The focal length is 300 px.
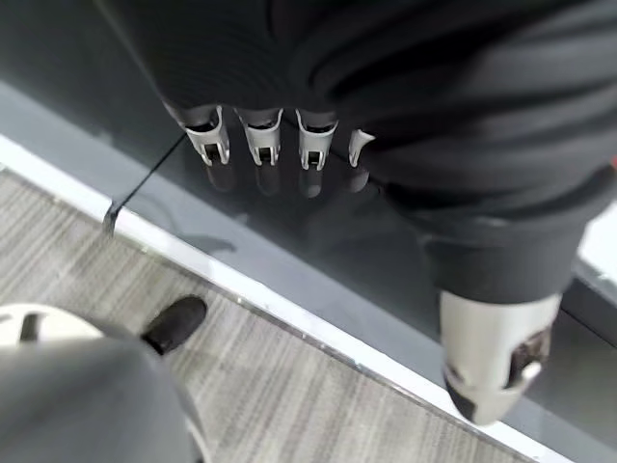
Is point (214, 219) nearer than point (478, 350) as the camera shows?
No

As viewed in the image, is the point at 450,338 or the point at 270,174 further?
the point at 270,174

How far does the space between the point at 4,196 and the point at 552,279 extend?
737 mm

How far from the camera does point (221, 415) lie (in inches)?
21.86

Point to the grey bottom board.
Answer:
(290, 231)

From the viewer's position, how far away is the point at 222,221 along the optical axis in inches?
19.25

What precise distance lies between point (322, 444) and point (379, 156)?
0.687 metres

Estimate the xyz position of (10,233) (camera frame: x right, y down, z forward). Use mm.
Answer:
(-512, -25, 499)

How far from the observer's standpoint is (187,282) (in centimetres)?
58.4

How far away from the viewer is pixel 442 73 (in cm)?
4.6

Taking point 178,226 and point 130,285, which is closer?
point 178,226

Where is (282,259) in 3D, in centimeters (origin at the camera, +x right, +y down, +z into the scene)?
(-5.6, 1.9, 51.5)

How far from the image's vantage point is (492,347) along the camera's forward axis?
9.1 centimetres

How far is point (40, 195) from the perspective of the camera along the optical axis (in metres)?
0.525

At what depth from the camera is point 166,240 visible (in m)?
0.452

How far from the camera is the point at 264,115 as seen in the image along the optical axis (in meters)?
0.129

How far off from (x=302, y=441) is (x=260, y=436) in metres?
0.086

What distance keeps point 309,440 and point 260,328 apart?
0.243 meters
